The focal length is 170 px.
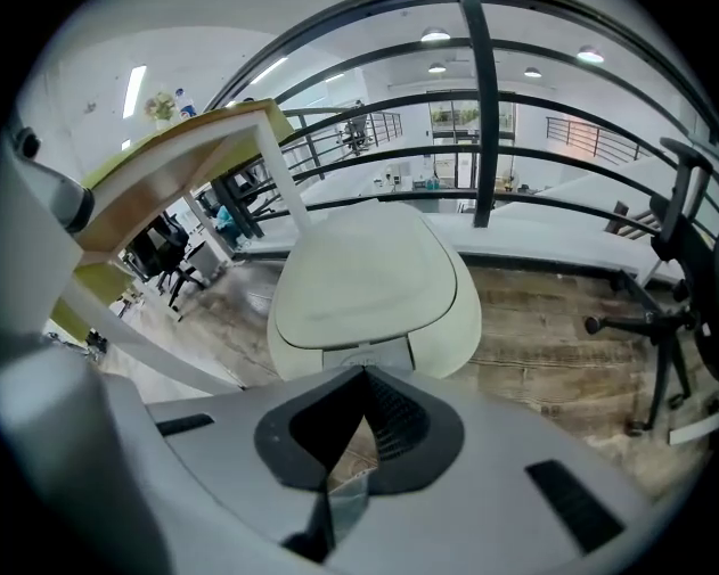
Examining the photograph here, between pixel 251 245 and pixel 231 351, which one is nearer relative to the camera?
pixel 231 351

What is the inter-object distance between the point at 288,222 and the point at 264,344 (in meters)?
0.919

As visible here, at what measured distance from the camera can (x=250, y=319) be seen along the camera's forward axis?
0.783 m

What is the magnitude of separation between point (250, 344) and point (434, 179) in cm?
731.9

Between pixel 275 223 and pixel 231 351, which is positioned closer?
pixel 231 351

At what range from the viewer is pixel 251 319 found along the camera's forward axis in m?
0.781

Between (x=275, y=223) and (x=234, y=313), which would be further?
(x=275, y=223)

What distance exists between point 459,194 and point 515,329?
523 mm

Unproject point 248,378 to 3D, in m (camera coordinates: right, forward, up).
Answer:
(-0.434, 0.566, -0.358)

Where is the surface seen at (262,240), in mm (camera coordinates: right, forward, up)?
(-724, 1166, 346)

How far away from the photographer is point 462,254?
0.605 meters

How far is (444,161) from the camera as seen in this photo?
4.921m

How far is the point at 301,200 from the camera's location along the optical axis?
66.2cm

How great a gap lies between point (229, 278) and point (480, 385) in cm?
157.2

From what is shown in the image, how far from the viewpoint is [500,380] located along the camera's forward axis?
35.5cm

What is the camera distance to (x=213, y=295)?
1.066 metres

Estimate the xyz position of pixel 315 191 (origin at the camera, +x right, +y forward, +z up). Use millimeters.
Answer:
(-512, 1783, 1092)

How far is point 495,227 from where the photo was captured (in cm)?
59.5

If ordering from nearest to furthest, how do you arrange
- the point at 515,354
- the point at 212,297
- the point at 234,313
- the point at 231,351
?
the point at 515,354
the point at 231,351
the point at 234,313
the point at 212,297

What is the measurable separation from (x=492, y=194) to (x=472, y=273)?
0.317 meters

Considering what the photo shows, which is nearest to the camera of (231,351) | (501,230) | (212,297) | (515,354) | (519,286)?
(515,354)

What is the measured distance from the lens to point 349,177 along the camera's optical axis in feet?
7.395

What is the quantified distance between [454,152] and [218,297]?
5.033ft
